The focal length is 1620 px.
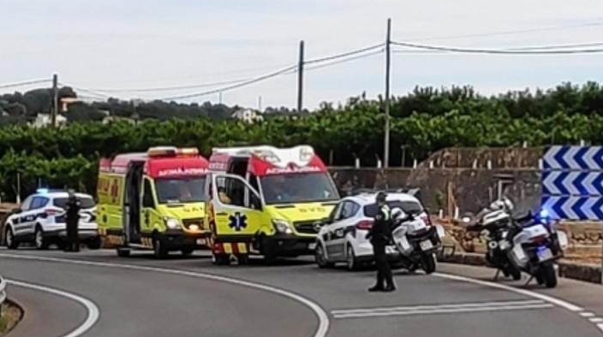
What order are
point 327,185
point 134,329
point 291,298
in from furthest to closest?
point 327,185 → point 291,298 → point 134,329

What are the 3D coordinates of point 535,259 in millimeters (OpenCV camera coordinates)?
(3903, 1520, 26967)

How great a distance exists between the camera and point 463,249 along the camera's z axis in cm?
3731

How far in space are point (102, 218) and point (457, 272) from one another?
52.8ft

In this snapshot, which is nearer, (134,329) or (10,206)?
(134,329)

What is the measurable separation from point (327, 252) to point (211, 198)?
186 inches

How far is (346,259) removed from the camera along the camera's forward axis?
111ft

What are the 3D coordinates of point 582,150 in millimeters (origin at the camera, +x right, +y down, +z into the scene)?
(4942, -308, 28425)

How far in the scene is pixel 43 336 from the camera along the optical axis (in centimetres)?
2122

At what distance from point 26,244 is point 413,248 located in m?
22.6

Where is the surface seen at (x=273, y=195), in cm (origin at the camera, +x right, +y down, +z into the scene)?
(-63, 61, 3673)

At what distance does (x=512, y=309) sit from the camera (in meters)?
23.1

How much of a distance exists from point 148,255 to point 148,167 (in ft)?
10.6

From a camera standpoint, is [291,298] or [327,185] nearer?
[291,298]

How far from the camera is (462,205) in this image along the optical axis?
5530 centimetres

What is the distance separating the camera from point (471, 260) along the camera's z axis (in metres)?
35.2

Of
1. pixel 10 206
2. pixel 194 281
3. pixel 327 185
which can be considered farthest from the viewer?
pixel 10 206

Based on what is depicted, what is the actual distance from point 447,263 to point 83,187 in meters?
41.7

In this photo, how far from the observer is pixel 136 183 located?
4260 centimetres

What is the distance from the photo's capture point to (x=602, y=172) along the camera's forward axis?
28.1 meters

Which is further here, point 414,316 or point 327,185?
point 327,185

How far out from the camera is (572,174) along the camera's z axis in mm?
28739

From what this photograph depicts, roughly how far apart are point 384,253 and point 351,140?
49.9 meters
